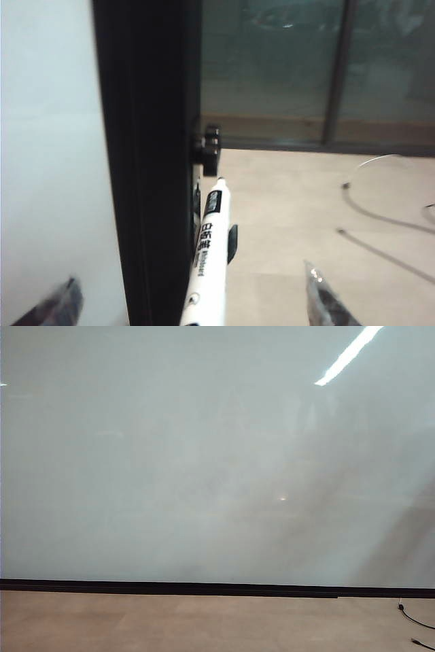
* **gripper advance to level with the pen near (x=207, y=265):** 1.0 inches
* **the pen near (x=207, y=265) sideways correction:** 0.1 inches right
